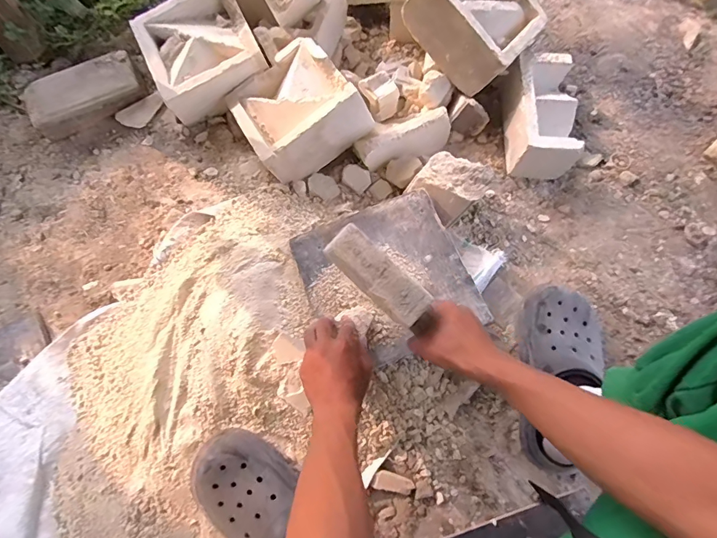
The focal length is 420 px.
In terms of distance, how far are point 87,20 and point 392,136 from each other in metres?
0.700

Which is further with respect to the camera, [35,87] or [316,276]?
[35,87]

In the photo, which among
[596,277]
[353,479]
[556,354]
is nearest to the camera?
[353,479]

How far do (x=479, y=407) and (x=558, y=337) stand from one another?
0.523 feet

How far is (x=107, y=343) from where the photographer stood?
67.2 centimetres

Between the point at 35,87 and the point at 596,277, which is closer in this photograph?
the point at 596,277

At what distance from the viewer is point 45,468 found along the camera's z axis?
2.019 ft

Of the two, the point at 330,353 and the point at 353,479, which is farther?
the point at 330,353

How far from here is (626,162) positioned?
30.32 inches

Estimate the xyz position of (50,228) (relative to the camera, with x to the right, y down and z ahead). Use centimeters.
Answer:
(-56.4, -7.5, 76.7)

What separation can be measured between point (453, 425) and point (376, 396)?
130 millimetres

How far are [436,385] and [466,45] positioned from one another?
1.859 feet

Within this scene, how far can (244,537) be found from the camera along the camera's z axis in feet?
1.707

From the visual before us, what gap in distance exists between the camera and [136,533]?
1.880 ft

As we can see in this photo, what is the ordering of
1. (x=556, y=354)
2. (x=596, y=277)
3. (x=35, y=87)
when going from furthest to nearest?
(x=35, y=87)
(x=596, y=277)
(x=556, y=354)

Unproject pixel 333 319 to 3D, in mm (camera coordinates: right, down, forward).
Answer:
(-36, 75, 618)

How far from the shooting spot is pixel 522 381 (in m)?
0.419

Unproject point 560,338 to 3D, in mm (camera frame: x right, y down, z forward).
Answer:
(294, 102, 611)

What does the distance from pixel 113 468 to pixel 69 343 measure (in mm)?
224

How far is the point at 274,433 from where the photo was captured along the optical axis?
1.982 feet

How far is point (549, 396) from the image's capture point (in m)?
0.394

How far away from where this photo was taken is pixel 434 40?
739 mm

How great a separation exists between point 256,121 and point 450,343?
53.7 centimetres
